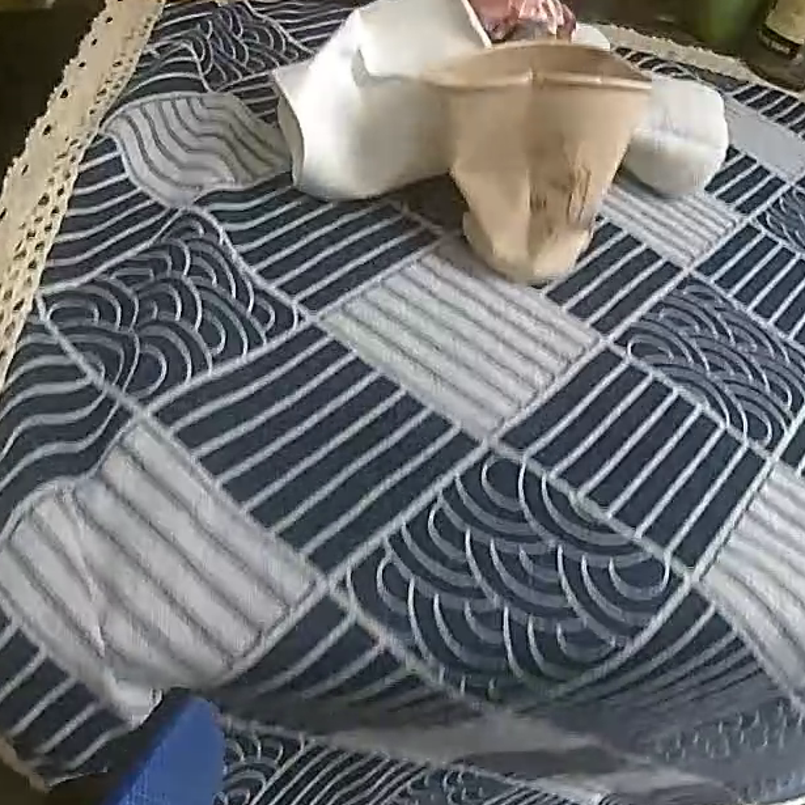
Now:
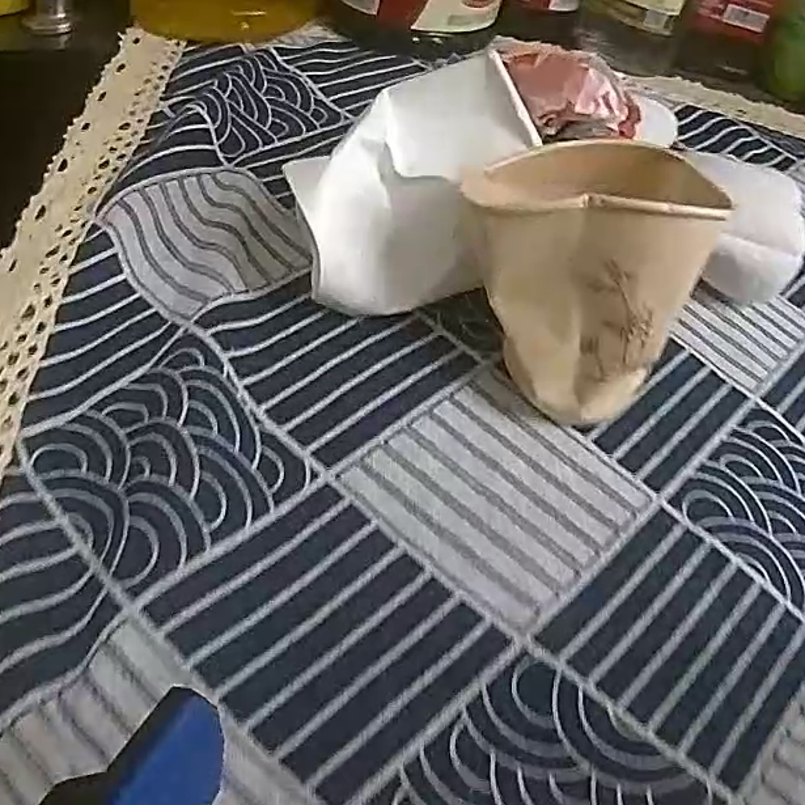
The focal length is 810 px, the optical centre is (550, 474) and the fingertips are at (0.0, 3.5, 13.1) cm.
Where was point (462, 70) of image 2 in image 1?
out of view
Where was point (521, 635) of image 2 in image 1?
[488, 438]
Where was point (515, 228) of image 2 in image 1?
[470, 104]
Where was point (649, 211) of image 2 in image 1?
[585, 84]
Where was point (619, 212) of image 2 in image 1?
[560, 87]
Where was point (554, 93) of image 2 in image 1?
[500, 5]
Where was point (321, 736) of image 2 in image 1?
[312, 515]
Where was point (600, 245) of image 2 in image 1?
[544, 115]
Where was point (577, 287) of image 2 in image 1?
[526, 154]
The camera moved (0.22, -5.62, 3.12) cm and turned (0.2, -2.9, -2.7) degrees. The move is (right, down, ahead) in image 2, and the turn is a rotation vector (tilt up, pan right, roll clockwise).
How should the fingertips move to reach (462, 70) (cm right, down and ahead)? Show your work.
Same point in image 1: out of view, so can't triangulate
Depth ≈ 25.0 cm
Right of the camera ≈ -3.0 cm
Down from the camera ≈ -13.8 cm
Offset = (right, down, depth) - fingertips = (-3.0, -13.8, 25.0) - (0.0, 3.5, 13.1) = (-3.0, -17.3, 11.9) cm
Between the fingers? no
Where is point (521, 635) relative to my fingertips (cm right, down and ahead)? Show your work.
Same point in image 1: (488, 438)
Lens distortion: small
Corrected for the turn = (488, 438) rotated by (-0.2, 2.9, 2.7) degrees = (531, 439)
Parallax in y = 439 - 635 = -196 px
Pixels from centre = 439 - 474 = -35 px
Depth = (focal length × move down - pixels from centre × move ahead) / parallax = (810 × (-5.62) - (-35) × 3.12) / (-196) = (-4552.2 - (-109.2)) / (-196) = -4443 / (-196) = 22.7 cm
Right of the camera = (x - centre x) × depth / focal length = (521 - 550) × 22.7 / 810 = -0.8 cm
Down from the camera = (y - centre y) × depth / focal length = (635 - 474) × 22.7 / 810 = 4.5 cm
Offset = (right, down, depth) - fingertips = (-0.8, 4.5, 22.7) - (0.0, 3.5, 13.1) = (-0.8, 1.0, 9.6) cm
Between the fingers? no
